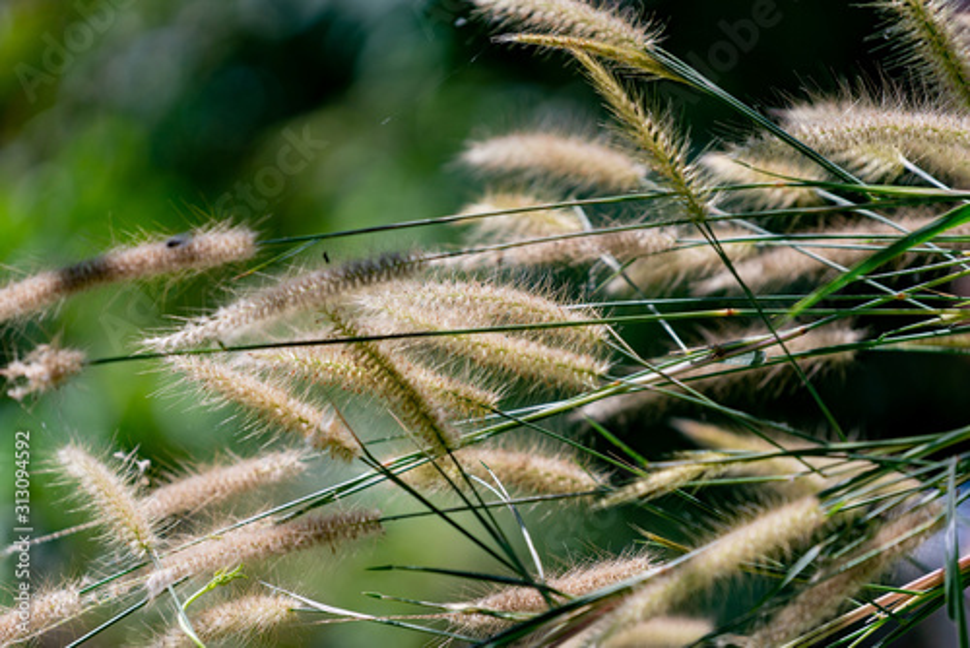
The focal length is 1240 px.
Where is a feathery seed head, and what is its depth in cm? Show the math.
Pixel: (286, 299)
Edges: (150, 348), (420, 255)
Size in the image = sqrt((420 - 150)^2 + (348 - 255)^2) = 286 px
Physical size: about 10.5 cm
Depth = focal length * physical size / size in the image = 1240 * 10.5 / 286 = 45.5 cm
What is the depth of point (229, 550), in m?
0.476
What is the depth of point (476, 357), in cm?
49.5
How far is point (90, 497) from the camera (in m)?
0.530
